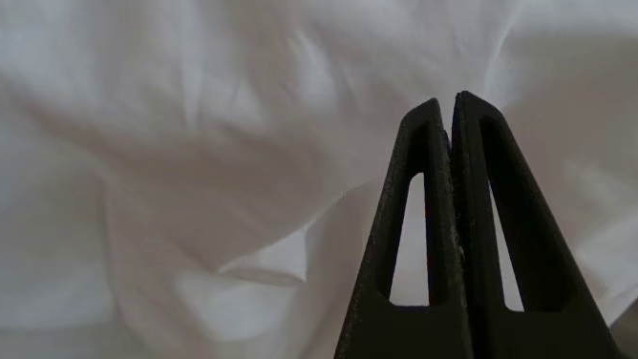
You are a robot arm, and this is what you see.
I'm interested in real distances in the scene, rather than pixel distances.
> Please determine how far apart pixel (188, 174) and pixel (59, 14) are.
Roughly 4.9 centimetres.
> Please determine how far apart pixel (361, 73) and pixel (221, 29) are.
Roughly 3.4 centimetres.
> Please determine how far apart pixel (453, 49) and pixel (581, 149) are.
Roughly 6.2 centimetres.
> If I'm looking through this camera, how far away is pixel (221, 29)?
Roughly 14.7 centimetres.
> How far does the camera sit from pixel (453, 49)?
Roughly 14.0 centimetres.
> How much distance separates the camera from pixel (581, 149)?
Roughly 17.5 centimetres.
